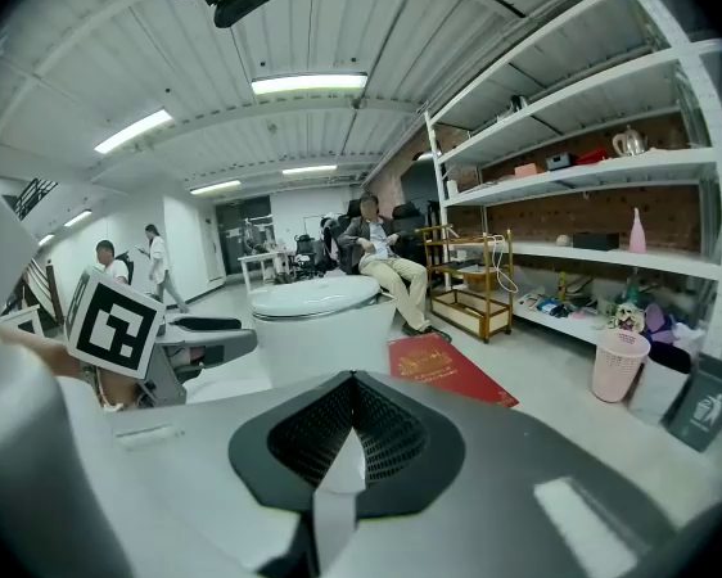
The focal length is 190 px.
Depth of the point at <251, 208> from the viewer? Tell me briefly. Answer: The range from the camera to the point at <251, 208> is 450 cm.
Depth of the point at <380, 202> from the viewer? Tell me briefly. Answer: The range from the camera to the point at <380, 202> is 446 cm.
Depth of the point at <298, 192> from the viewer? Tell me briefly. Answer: The range from the camera to the point at <298, 192> is 450 cm.
